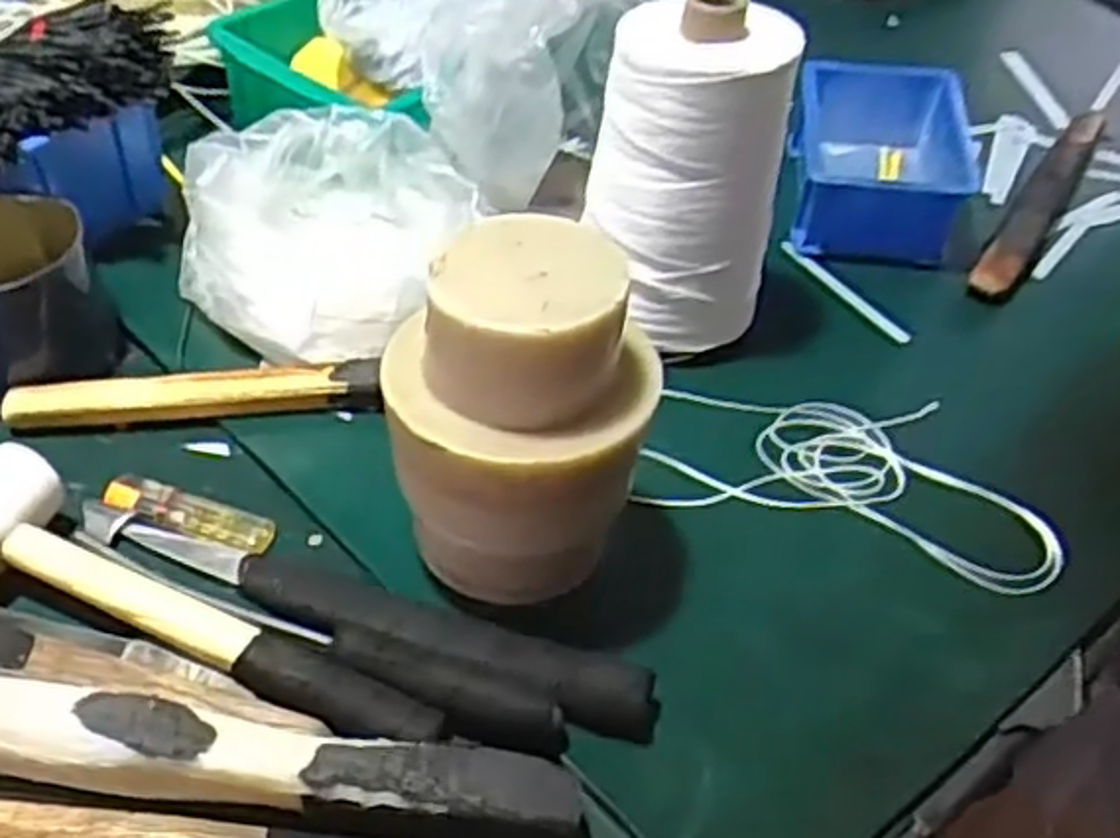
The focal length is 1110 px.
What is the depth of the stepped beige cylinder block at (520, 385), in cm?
46.9
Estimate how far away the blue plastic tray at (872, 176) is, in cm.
71.1
